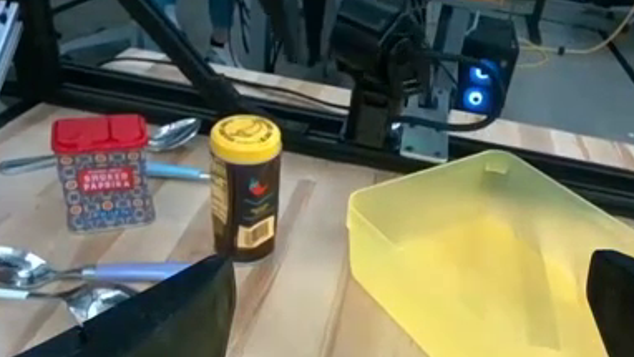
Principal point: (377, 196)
What is the position of the lid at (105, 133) relative to the gripper's fingertip point, as x, y, z in cm with camera axes x right, y down, z forward?
[-21.1, -6.1, 29.2]
Give the vector from the gripper fingertips to the yellow-lidded jar in cm, in the camera frame with x right, y down, z forward.
[-9.9, -5.7, 26.3]
